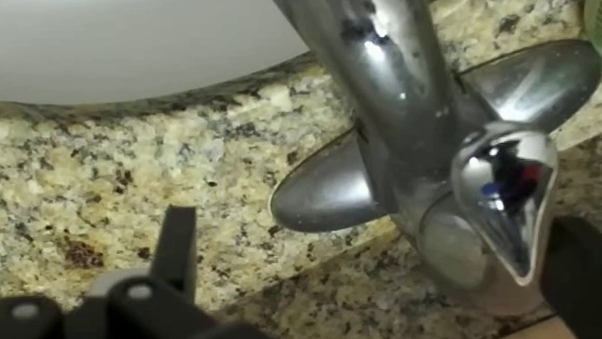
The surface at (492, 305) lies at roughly 221 mm from the camera.
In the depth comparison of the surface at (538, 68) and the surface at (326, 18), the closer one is the surface at (326, 18).
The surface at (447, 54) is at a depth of 267 mm.
